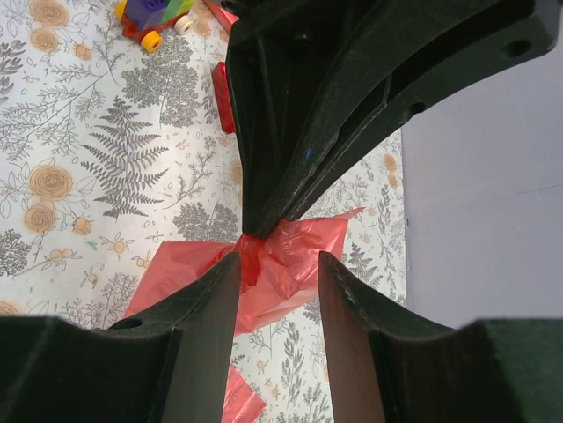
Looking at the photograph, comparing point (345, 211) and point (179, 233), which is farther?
point (345, 211)

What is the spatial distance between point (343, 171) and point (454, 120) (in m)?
0.645

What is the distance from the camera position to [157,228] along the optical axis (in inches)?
16.62

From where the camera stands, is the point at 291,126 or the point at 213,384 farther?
the point at 291,126

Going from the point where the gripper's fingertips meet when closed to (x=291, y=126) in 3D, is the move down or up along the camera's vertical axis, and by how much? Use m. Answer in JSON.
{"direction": "up", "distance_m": 0.053}

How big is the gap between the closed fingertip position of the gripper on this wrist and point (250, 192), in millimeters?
31

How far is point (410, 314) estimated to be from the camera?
0.273 ft

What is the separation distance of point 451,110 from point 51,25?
0.674m

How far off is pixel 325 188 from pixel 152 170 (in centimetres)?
35.0

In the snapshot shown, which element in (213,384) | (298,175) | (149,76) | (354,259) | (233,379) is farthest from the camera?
(354,259)

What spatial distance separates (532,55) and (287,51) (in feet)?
0.263

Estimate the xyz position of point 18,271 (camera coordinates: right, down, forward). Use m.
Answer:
(-0.260, 0.056, 0.336)

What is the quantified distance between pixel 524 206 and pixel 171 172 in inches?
20.97

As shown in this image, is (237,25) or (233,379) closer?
(237,25)

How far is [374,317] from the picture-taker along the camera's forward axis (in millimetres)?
80

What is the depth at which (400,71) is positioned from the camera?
0.110 meters

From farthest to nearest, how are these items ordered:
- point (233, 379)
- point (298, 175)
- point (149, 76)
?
point (149, 76), point (233, 379), point (298, 175)

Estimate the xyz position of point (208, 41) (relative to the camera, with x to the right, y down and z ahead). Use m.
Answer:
(-0.114, -0.270, 0.536)

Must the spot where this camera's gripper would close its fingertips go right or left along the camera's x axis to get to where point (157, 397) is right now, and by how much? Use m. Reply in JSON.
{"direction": "left", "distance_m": 0.020}

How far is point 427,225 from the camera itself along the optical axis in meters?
0.667

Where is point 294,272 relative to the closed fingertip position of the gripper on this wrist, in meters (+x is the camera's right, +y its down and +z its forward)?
(0.007, 0.007, 0.006)

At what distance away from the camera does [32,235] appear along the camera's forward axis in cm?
35.0

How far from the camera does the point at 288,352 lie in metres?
0.480

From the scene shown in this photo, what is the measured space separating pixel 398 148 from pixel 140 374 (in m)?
0.771

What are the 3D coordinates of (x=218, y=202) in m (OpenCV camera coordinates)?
(-0.087, -0.018, 0.477)

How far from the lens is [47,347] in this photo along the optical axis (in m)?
0.033

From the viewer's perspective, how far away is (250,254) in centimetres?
16.0
